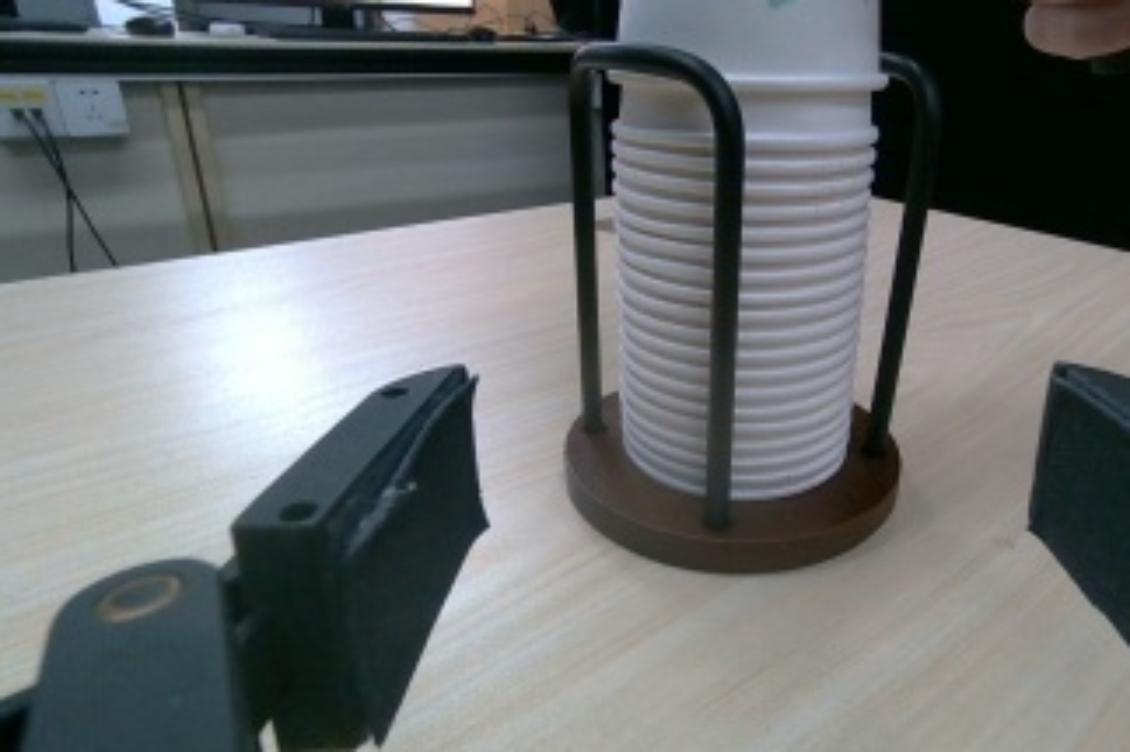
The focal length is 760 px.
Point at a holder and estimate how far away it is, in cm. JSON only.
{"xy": [704, 533], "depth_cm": 20.4}
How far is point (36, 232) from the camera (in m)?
1.212
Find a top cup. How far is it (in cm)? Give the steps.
Position in the image: (760, 5)
Edge pixels: (620, 10), (876, 10)
Size in pixels = 876 - 620 = 256 px
Physical size ≈ 6.3 cm
Depth = focal length · physical size / size in pixels = 760 · 6.3 / 256 = 18.7 cm
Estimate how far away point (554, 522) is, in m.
0.223
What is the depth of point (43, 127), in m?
1.173
